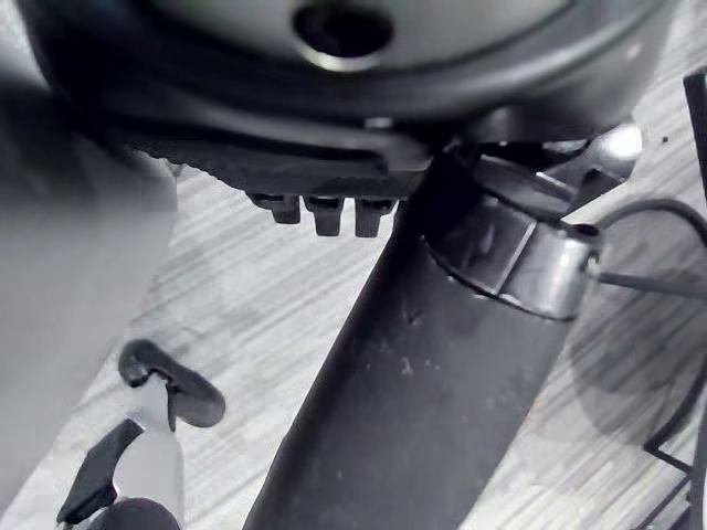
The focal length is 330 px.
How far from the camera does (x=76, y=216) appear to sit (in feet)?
0.328

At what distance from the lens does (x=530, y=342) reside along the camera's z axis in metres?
0.064

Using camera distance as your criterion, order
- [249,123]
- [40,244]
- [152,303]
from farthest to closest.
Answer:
[152,303], [40,244], [249,123]

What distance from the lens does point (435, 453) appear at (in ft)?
0.212

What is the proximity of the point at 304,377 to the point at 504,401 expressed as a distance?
24.46 inches

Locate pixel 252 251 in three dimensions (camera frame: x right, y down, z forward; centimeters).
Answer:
(-20.3, -5.5, 57.4)

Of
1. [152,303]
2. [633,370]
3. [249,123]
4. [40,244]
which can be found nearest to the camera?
[249,123]

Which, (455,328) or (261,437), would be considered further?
(261,437)

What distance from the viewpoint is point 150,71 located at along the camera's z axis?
0.143ft

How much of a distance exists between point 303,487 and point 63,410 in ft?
0.423

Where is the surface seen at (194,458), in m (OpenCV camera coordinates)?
(-0.325, 0.330, 0.617)

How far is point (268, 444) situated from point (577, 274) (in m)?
0.714

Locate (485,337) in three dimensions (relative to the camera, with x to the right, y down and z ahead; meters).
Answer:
(0.023, 0.011, 0.064)

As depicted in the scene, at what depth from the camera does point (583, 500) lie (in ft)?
3.303

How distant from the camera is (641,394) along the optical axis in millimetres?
962

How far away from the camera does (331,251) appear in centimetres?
61.2

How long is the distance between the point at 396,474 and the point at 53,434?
0.534 feet

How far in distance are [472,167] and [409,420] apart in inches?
1.97

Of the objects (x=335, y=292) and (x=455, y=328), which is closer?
(x=455, y=328)

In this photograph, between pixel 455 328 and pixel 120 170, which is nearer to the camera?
pixel 455 328

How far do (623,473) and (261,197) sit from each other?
1.405 m

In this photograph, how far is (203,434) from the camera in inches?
24.12

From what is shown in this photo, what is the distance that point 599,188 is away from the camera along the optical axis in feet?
0.205
